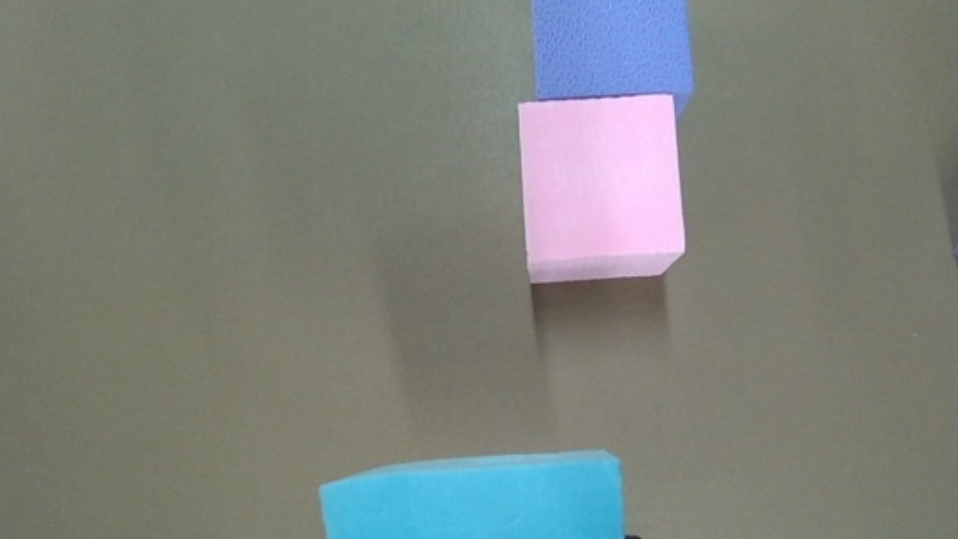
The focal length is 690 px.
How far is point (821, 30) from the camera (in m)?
0.316
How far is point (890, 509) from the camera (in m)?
0.303
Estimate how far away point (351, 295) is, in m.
0.319
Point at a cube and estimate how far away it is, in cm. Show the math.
Pixel: (603, 203)
Opposite edges: (524, 193), (679, 183)
Size in the image = √((679 − 524)² + (193 − 183)²) = 155 px
Actual size ≈ 5.8 cm
Distance from the camera = focal length × actual size ÷ size in the image = 690 × 5.8 ÷ 155 = 25.8 cm
